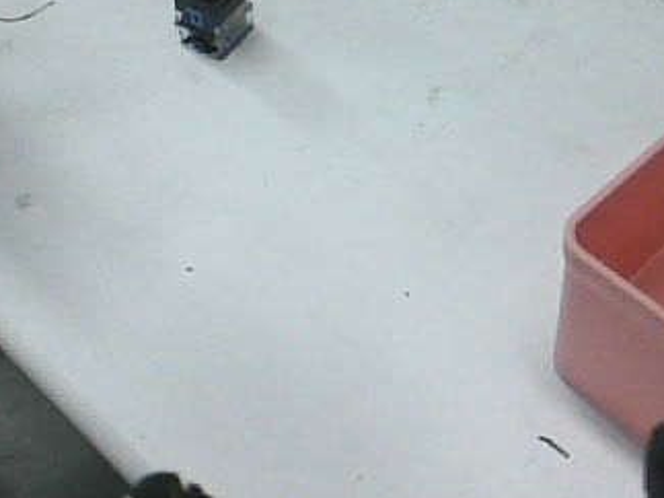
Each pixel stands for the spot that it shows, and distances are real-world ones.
(1) Between pixel <204, 21> and pixel <38, 461>, what's the distance? Answer in a sentence.
Solution: The distance of pixel <204, 21> from pixel <38, 461> is about 0.855 m.
(2) Pixel <31, 221> — depth? Answer in a sentence.
Solution: Measured from the camera, pixel <31, 221> is 0.519 m away.
(3) Check whether the distance from the camera to pixel <204, 21> is below 0.3 m.
Solution: no
(4) Any idea how far pixel <31, 221> is from pixel <652, 108>? Answer in a sentence.
Solution: The distance separating pixel <31, 221> and pixel <652, 108> is roughly 0.338 m.
(5) How far does the camera sit from pixel <652, 108>? Answer in a sentence.
Solution: Looking through the camera, pixel <652, 108> is about 0.559 m away.
(6) Tell me the distance between the camera and pixel <440, 237>. Answer in a sentence.
Solution: From where the picture was taken, pixel <440, 237> is about 0.511 m away.
